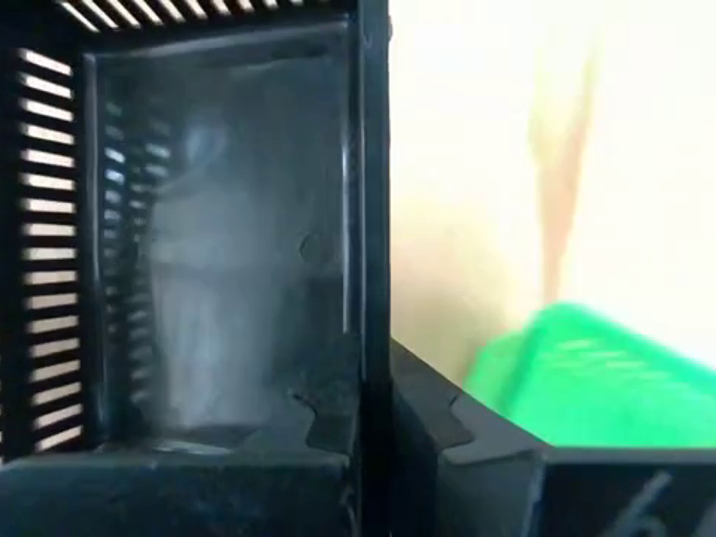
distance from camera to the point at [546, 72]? 19.0 cm
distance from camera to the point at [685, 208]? 19.5 cm
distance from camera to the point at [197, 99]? 17.6 cm
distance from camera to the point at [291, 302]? 17.0 cm
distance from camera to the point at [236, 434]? 17.0 cm
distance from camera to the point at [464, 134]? 18.6 cm
